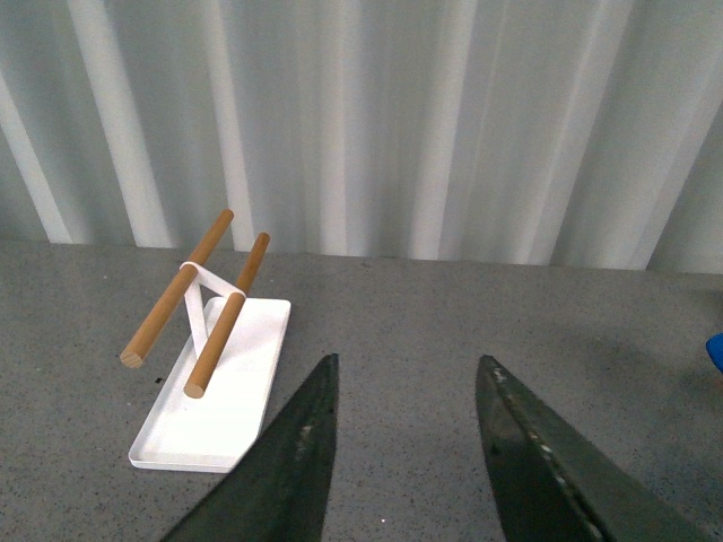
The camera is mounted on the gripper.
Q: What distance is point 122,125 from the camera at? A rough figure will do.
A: 0.59 metres
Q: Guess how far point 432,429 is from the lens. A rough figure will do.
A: 0.42 metres
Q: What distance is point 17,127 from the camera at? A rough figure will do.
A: 0.59 metres
